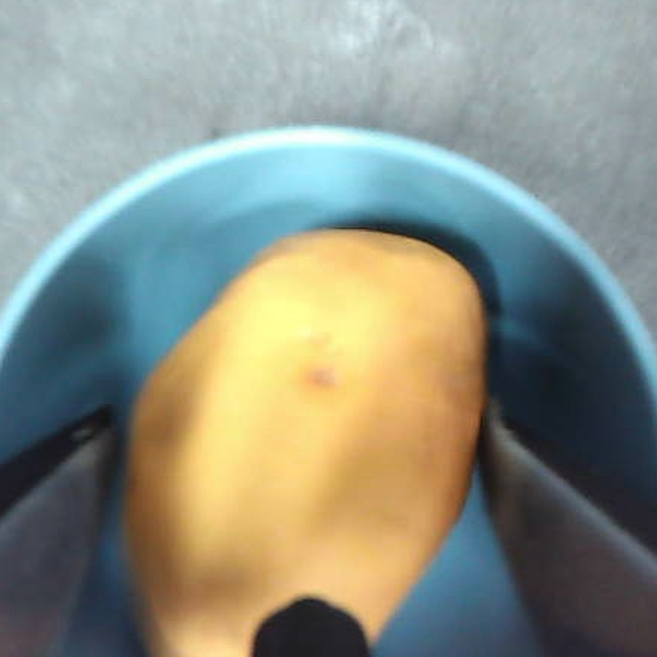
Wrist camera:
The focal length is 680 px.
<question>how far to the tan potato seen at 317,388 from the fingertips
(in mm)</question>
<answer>32 millimetres</answer>
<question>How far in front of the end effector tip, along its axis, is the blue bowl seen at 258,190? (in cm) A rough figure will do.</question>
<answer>2 centimetres</answer>
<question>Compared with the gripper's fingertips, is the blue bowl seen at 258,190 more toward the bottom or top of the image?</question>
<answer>Top</answer>
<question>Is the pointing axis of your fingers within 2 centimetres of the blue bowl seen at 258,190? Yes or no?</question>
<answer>No</answer>
